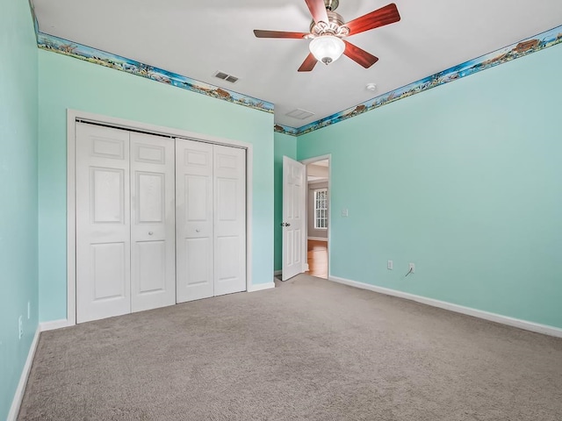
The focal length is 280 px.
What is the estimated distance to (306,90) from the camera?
3.71 metres

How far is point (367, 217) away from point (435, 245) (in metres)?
1.02

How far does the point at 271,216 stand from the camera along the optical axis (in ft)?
13.7

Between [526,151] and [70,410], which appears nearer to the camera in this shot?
[70,410]

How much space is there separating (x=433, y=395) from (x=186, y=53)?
355 centimetres

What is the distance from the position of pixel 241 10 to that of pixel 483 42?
233 cm

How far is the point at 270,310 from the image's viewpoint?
10.3 ft

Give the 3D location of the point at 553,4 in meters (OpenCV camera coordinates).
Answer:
(2.18, -1.64, 2.20)

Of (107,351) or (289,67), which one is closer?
(107,351)

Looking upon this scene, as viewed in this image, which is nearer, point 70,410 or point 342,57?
point 70,410

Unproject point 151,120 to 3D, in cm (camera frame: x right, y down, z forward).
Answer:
(-148, -103, 314)

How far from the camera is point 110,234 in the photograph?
9.49ft

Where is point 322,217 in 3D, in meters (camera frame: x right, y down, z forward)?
(1.66, 0.30, 10.98)

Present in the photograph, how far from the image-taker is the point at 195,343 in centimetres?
231

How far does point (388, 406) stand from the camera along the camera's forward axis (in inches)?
60.7

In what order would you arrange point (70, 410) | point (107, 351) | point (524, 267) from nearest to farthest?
point (70, 410) → point (107, 351) → point (524, 267)

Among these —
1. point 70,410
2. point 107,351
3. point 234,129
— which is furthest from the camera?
point 234,129

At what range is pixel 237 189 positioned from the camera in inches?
152

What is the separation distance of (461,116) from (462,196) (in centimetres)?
91

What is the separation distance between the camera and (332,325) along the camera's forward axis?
2688mm

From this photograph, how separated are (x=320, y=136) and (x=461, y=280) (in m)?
3.07

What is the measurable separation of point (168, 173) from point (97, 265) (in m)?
1.23

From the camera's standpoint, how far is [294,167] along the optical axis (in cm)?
483
